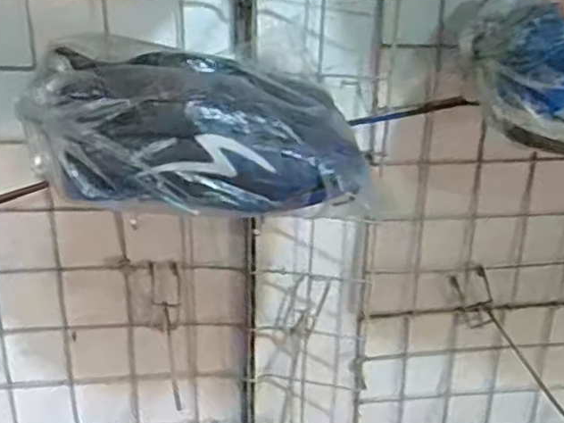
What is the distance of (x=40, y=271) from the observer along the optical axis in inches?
23.46

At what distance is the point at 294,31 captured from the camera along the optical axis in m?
0.517

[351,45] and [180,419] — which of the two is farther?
[180,419]

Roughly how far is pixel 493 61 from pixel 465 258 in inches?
9.78

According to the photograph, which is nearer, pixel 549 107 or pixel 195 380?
pixel 549 107

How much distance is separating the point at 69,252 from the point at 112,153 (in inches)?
8.49

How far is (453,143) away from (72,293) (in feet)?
1.187

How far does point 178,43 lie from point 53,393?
1.158ft

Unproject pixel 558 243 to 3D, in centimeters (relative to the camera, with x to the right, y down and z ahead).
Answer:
(26.1, 3.0, 64.4)

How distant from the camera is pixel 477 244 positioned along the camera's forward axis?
2.074 feet

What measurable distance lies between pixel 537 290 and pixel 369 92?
0.882ft

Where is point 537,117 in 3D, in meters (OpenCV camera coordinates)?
(0.157, -0.057, 0.419)

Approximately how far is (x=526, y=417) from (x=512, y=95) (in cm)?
43.5

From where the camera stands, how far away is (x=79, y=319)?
0.620m

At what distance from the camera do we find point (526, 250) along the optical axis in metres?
0.643

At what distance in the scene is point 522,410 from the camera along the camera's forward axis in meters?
0.720

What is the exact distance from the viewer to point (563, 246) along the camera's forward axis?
648mm

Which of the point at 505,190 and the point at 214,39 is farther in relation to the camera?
the point at 505,190

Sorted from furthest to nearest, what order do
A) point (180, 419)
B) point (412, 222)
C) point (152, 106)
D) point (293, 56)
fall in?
point (180, 419) > point (412, 222) > point (293, 56) > point (152, 106)

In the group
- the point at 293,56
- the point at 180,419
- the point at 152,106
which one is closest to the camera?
the point at 152,106

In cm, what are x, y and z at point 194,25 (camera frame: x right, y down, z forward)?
(-6.7, -14.2, 52.8)

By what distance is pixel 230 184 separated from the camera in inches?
15.91

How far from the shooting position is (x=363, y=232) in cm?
61.4
